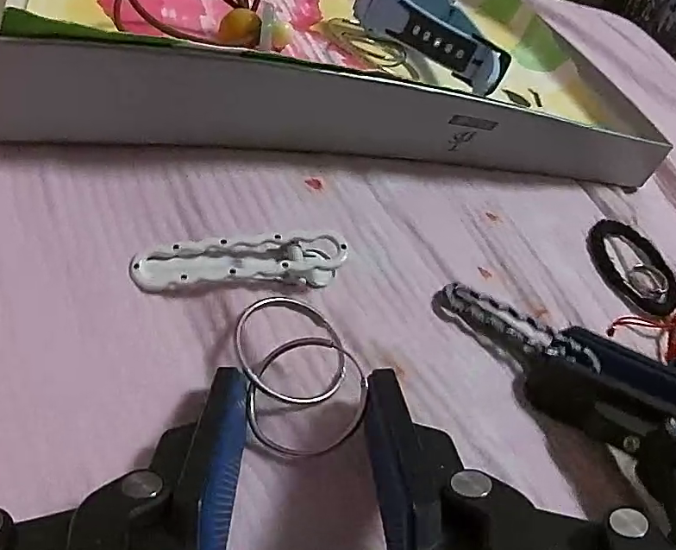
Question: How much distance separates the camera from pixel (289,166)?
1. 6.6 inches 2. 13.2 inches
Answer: 1.

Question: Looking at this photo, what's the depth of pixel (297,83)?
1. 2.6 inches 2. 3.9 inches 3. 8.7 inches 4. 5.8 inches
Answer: 4.

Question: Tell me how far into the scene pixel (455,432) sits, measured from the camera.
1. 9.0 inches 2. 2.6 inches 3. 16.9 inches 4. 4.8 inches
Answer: 4.

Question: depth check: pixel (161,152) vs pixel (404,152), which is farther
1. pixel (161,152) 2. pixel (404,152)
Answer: 2.

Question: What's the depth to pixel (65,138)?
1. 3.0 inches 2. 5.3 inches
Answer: 2.

